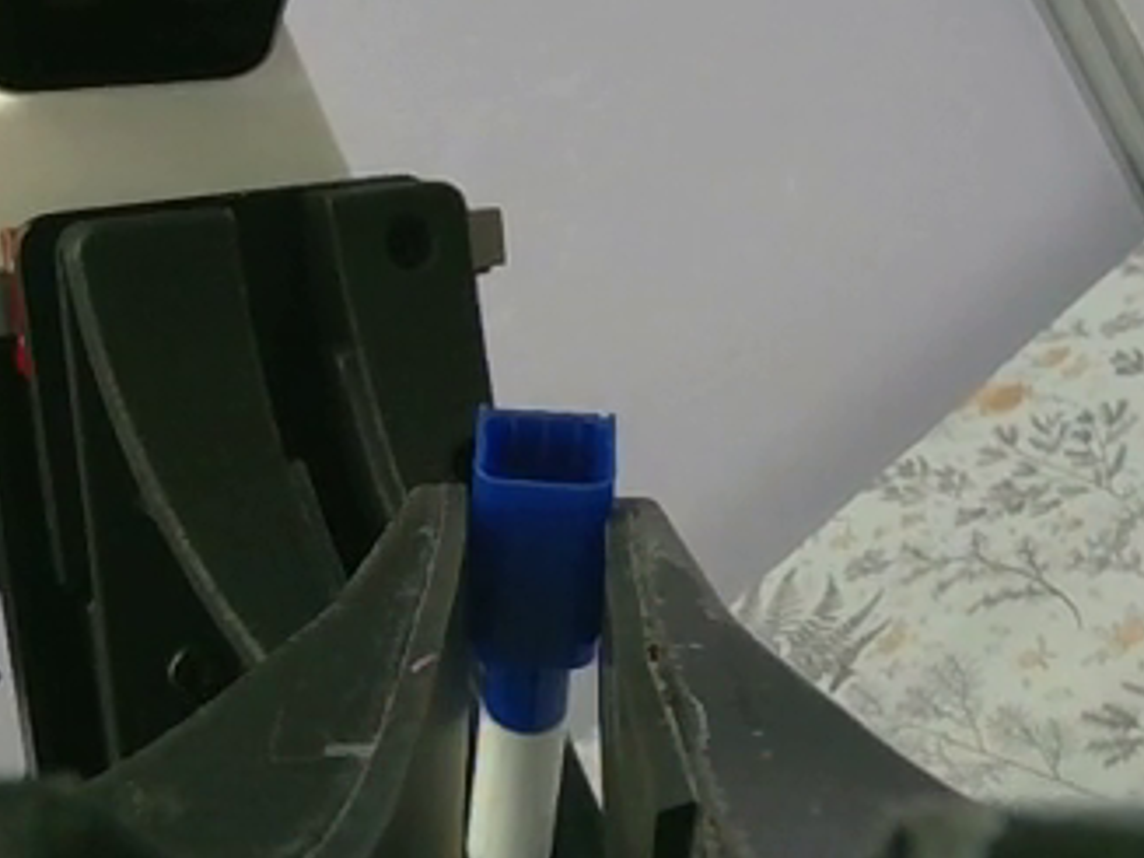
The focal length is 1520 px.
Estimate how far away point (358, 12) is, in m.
0.756
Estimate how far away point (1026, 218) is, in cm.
91.0
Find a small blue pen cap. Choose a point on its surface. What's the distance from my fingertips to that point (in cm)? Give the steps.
Where the fingertips would meet: pixel (534, 537), depth: about 14.9 cm
Small blue pen cap: pixel (544, 453), depth: about 14.2 cm
Ahead = object depth - fingertip depth = 14.2 - 14.9 = -0.7 cm
Right of the fingertips: about 0.1 cm
Down from the fingertips: about -0.9 cm
Straight-line distance = sqrt(ahead^2 + right^2 + down^2) = sqrt((-0.7)^2 + 0.1^2 + (-0.9)^2) = 1.1 cm
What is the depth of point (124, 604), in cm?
19.6
